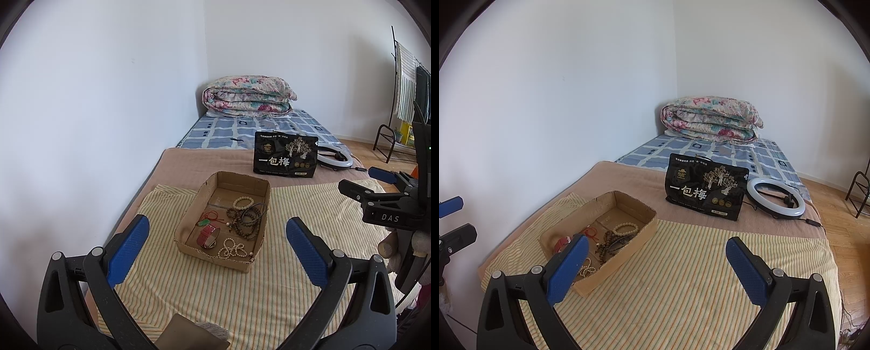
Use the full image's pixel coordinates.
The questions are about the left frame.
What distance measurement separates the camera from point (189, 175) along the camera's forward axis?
0.588 metres

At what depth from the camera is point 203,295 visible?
0.254 meters

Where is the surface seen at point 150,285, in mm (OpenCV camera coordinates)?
(-138, 241, 266)

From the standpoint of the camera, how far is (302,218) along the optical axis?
0.395 m

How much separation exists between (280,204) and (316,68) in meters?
1.680

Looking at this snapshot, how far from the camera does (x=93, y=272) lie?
4.9 cm

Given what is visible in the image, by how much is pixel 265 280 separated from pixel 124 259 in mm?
307

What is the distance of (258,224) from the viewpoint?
15.18 inches

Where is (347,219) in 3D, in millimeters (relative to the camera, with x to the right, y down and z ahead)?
(387, 146, 358)

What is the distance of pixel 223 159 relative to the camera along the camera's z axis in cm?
67.7

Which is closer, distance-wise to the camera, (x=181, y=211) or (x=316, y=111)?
(x=181, y=211)

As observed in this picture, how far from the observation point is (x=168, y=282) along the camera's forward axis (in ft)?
0.906

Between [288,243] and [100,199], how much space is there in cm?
48.8

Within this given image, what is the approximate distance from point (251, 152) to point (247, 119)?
58.7 centimetres

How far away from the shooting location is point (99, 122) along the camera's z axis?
33.7 cm

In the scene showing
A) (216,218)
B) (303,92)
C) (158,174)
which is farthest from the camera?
(303,92)

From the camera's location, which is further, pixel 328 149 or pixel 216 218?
pixel 328 149
